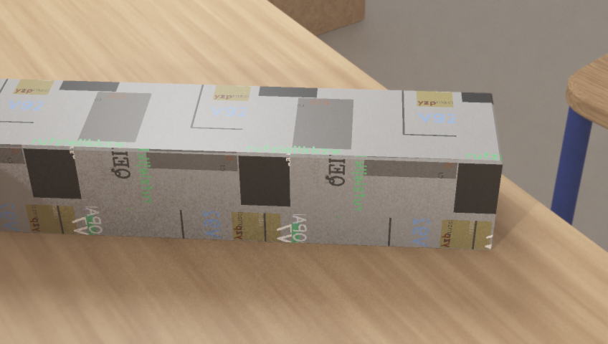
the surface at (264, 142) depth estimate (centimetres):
32
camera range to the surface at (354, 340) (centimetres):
30
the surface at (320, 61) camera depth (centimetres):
43
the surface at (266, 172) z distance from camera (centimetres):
32
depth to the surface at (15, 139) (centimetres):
32
